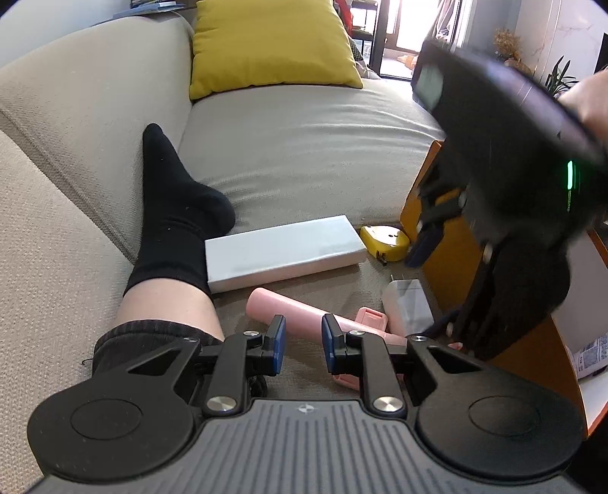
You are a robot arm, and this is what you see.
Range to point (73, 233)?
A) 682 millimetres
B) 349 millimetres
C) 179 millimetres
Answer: C)
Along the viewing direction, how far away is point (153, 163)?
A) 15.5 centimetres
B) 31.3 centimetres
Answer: B)
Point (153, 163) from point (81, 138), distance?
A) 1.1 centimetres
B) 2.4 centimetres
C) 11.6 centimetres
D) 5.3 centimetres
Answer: C)
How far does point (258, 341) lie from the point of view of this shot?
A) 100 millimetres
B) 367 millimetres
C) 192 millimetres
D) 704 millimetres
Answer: A)
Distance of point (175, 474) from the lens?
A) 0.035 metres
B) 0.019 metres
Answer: A)
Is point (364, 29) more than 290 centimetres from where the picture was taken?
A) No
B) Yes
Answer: A)
